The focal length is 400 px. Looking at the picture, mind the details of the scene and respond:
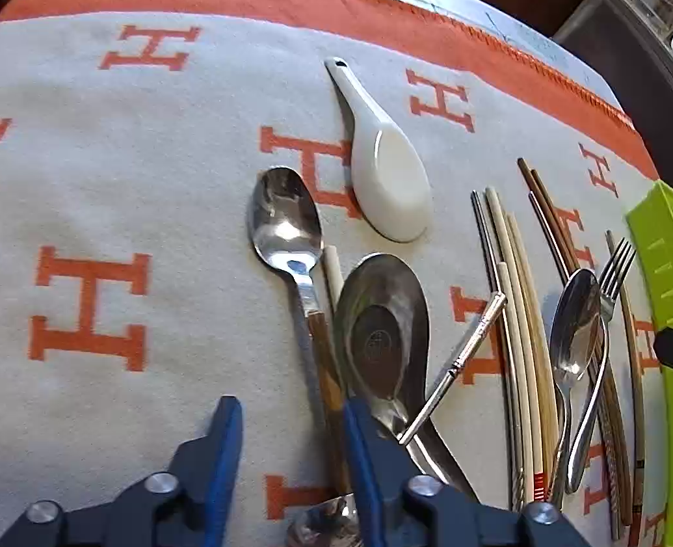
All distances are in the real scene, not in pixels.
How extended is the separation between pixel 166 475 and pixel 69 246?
10.3 centimetres

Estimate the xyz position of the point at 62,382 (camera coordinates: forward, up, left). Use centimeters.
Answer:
(11.1, -3.7, 9.5)

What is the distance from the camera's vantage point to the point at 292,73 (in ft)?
0.656

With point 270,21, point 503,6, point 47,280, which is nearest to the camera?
point 47,280

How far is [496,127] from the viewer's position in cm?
24.5

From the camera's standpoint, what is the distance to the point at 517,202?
0.727 feet

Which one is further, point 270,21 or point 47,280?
point 270,21

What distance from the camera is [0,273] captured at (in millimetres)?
115

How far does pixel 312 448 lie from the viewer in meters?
0.133

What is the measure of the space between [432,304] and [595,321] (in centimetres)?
10.4

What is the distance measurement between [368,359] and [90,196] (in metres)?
0.128

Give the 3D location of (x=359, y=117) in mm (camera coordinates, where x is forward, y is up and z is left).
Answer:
(185, 76, -12)

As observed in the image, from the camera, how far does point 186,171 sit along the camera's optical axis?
15.7 cm

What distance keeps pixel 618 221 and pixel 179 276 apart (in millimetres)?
324

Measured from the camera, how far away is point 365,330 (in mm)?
143

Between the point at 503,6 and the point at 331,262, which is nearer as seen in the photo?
the point at 331,262

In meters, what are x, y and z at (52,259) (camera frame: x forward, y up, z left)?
(0.125, 0.008, 0.107)

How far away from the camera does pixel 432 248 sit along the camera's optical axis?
0.604 ft

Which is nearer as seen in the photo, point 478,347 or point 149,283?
point 149,283

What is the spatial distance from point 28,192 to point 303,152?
0.125 meters

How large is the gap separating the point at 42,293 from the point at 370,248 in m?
0.135

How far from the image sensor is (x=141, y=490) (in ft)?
0.220

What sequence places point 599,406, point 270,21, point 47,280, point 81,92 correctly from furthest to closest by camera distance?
point 270,21
point 599,406
point 81,92
point 47,280
